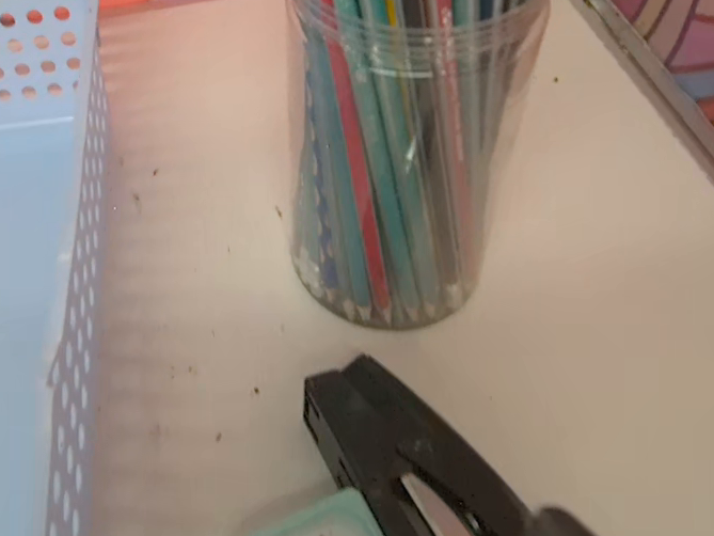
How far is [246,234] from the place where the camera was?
1.144 feet

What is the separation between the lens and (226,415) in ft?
0.978

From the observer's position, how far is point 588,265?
358 millimetres

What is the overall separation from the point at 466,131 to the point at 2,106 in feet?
0.864

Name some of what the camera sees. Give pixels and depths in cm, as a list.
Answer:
- pencil jar (410, 124): 24.2 cm

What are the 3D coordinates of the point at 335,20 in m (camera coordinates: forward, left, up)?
(0.217, 0.007, 0.071)

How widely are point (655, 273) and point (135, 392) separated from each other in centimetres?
23.1

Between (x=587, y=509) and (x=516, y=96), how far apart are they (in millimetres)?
141

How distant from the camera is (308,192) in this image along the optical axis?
28.5 centimetres

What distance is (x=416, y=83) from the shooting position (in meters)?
0.227

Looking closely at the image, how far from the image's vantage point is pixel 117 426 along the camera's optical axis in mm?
291

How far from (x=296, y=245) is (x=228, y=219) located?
0.044 metres

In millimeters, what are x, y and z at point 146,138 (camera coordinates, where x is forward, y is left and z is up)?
(383, 118, 67)

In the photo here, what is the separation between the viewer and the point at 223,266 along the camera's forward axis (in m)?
0.337

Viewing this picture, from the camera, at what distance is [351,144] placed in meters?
0.249

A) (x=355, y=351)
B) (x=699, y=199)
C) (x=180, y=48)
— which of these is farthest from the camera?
(x=180, y=48)

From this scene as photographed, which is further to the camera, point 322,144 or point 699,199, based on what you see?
point 699,199

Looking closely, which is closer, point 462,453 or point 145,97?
point 462,453
